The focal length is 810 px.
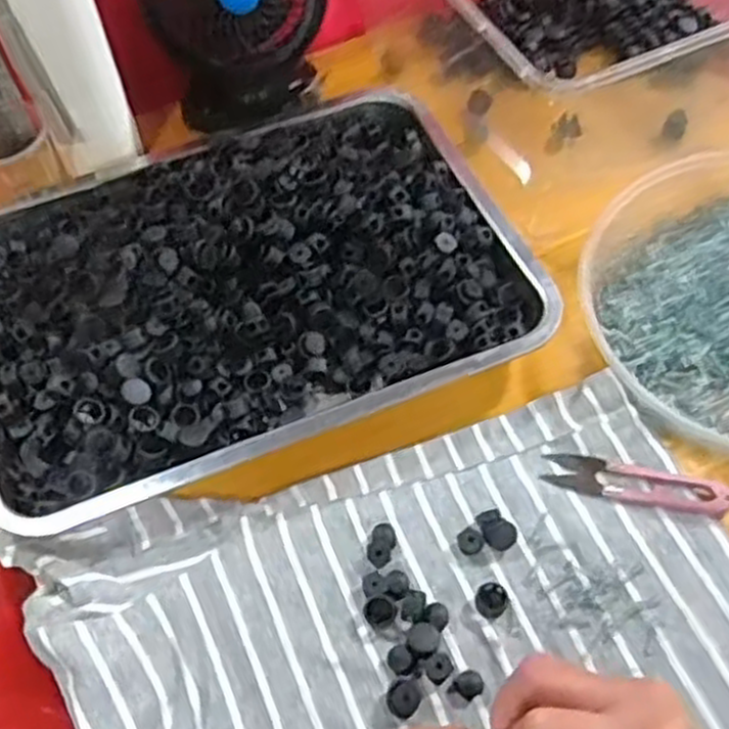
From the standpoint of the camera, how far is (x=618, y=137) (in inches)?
24.81

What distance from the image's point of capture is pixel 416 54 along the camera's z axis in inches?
25.59

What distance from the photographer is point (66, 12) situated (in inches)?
20.76

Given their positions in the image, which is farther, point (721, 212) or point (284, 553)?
point (721, 212)

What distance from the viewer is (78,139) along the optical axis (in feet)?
1.893

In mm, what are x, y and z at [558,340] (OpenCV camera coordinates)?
(123, -14, 515)

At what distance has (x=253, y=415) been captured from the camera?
47.7cm

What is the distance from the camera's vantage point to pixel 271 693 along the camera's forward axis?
0.398 m

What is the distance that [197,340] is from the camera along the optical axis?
488 mm

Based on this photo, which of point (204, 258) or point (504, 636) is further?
point (204, 258)

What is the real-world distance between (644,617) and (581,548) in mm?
48

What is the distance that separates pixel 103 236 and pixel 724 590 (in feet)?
1.319

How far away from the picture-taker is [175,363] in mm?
482

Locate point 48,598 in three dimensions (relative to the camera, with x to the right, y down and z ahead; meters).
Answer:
(-0.169, 0.125, 0.424)

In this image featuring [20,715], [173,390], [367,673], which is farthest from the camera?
[20,715]

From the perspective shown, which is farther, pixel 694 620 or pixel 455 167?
pixel 455 167

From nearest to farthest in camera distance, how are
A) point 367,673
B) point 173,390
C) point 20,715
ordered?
point 367,673, point 173,390, point 20,715

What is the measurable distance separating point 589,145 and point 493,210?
0.147 m

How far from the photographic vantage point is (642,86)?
63.4 centimetres

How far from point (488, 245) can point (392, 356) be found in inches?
3.72

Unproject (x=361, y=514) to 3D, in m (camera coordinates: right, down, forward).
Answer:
(-0.002, 0.085, 0.451)

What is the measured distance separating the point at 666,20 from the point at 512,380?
1.170 ft

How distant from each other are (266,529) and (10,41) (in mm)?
337
